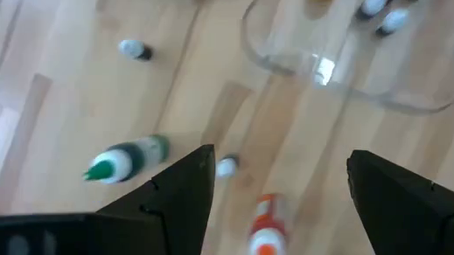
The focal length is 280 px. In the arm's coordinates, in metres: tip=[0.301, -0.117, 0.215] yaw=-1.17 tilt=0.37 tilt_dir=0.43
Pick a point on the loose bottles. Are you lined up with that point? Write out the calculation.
Loose bottles: pixel (268, 233)
Where the gripper would land: (270, 130)
Error right in the picture ≈ -0.004 m
Error up in the picture ≈ -0.083 m
Picture right, in the arm's axes = (cos(yaw), sin(yaw)) = (cos(-1.17), sin(-1.17)) = (0.390, -0.921)
Picture up, in the arm's axes = (-sin(yaw), cos(yaw)) = (0.921, 0.390)
Move = error right × picture right + error up × picture up = -0.004 × (0.390, -0.921) + (-0.083) × (0.921, 0.390) = (-0.078, -0.029) m
Target = tip + move = (0.301, -0.117) + (-0.078, -0.029) = (0.223, -0.146) m
Distance to move = √((-0.078)² + (-0.029)²) = 0.083 m
Lined up (within 0.02 m)? 0.083 ≥ 0.02, so no
